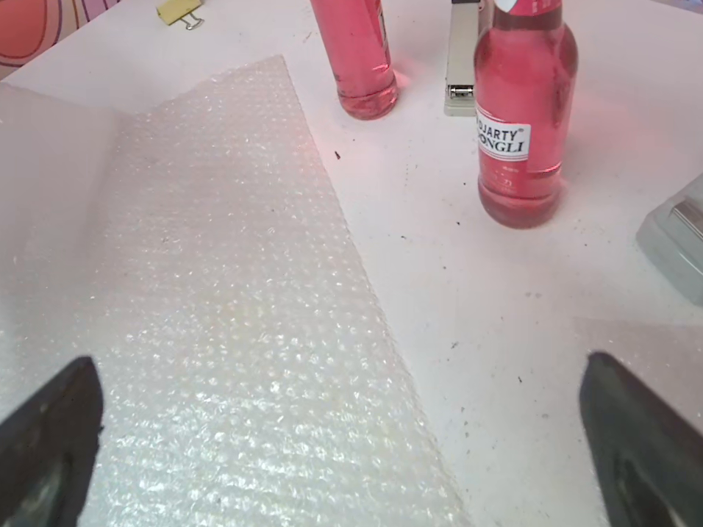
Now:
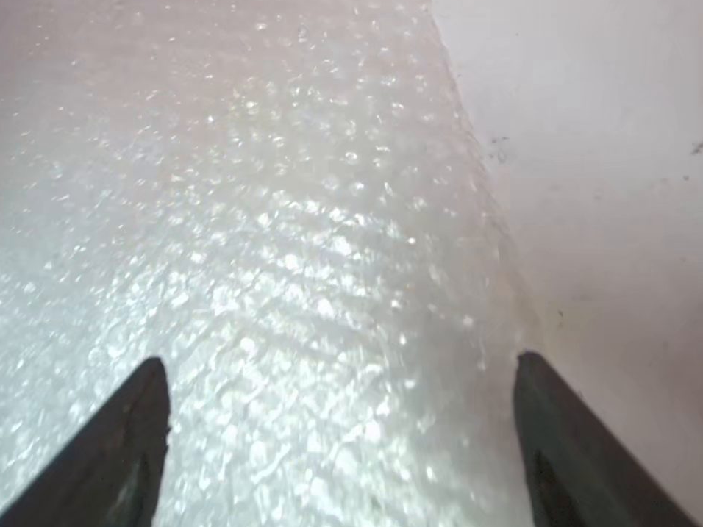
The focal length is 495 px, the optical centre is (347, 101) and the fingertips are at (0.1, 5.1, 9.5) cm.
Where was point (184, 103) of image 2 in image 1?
[213, 295]
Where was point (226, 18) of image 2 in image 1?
[238, 247]
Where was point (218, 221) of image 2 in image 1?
[237, 369]
